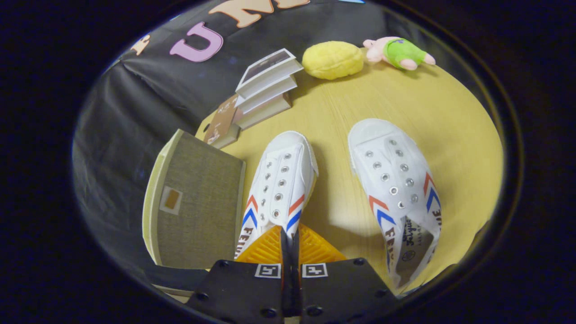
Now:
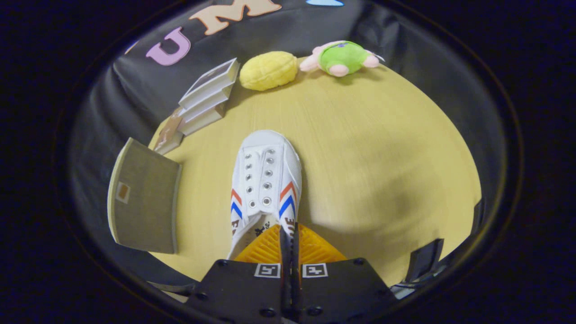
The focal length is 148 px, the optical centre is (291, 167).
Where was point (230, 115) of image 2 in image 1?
[299, 105]
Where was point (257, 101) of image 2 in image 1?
[326, 90]
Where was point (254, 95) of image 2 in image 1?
[323, 84]
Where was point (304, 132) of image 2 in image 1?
[401, 124]
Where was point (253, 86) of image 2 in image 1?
[324, 73]
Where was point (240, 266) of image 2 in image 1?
on the gripper
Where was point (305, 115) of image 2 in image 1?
[394, 106]
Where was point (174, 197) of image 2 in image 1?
[238, 201]
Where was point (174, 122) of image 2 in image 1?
[225, 115]
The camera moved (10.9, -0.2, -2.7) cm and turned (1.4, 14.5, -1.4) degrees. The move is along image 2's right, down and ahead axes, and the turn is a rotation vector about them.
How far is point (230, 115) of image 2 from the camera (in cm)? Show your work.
In image 1: (299, 105)
Lens distortion: too large to triangulate
Depth by eye ≈ 34.8 cm
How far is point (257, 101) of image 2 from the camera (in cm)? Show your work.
In image 1: (326, 90)
Lens distortion: too large to triangulate
Depth by eye ≈ 34.5 cm
